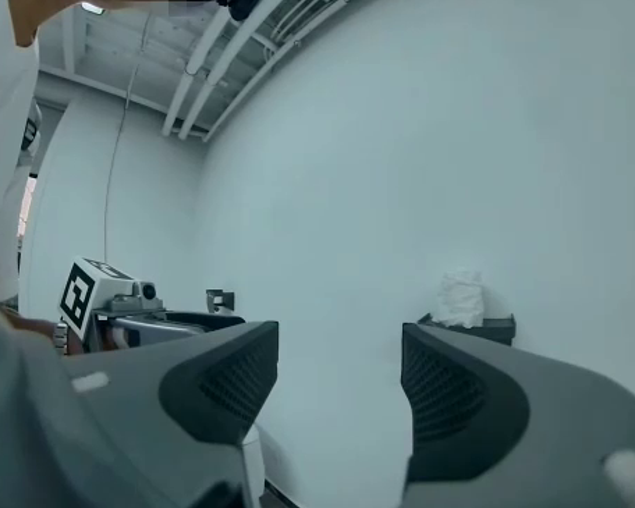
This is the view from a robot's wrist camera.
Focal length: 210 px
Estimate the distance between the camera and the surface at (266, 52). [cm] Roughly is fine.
107 centimeters, roughly.
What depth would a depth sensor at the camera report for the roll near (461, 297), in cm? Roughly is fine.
The depth is 33 centimeters.
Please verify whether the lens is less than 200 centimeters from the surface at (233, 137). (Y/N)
Y
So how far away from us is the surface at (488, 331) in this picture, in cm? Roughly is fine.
Roughly 28 centimeters from the viewpoint.
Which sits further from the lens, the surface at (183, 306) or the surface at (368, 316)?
the surface at (183, 306)
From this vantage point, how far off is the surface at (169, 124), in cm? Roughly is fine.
Roughly 165 centimeters.
